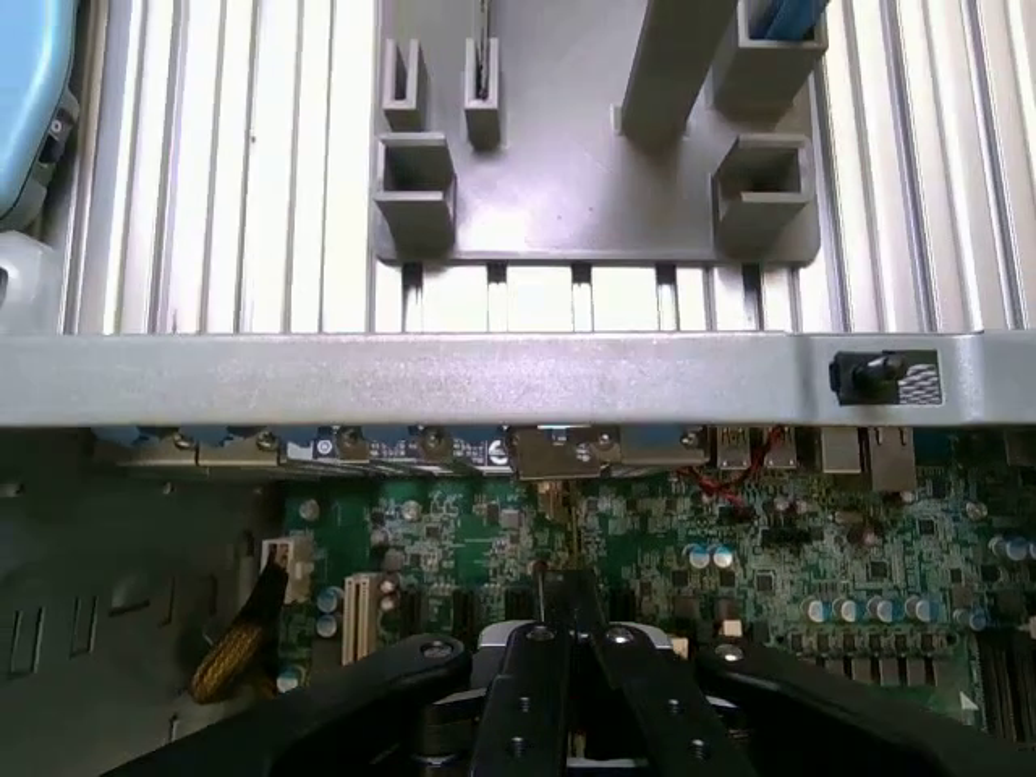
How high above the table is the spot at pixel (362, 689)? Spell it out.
Nineteen centimetres.

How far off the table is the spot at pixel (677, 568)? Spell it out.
Two centimetres.

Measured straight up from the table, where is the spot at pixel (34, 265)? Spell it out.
Fourteen centimetres.

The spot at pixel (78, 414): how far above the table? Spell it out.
Seventeen centimetres.

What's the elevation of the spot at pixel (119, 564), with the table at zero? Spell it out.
Eleven centimetres.

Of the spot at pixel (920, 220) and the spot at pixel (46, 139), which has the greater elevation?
The spot at pixel (46, 139).

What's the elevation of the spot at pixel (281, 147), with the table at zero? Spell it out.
Zero centimetres.

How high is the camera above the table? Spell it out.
Twenty-eight centimetres.

